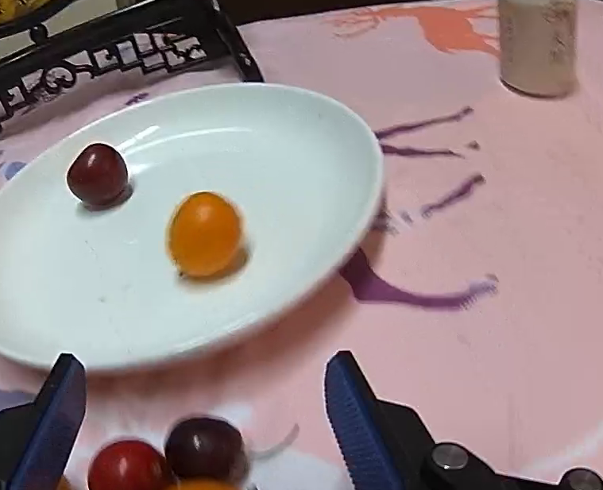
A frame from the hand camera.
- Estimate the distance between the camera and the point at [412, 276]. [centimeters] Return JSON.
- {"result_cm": 22.7}
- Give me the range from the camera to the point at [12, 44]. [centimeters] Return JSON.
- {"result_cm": 114.0}
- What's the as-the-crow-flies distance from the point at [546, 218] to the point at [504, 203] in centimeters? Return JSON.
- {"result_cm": 2.6}
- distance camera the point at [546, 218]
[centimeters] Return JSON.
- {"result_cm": 23.5}
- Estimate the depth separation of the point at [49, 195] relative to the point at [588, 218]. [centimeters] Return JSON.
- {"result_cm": 8.8}
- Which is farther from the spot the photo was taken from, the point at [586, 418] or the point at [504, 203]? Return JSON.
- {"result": "point at [504, 203]"}
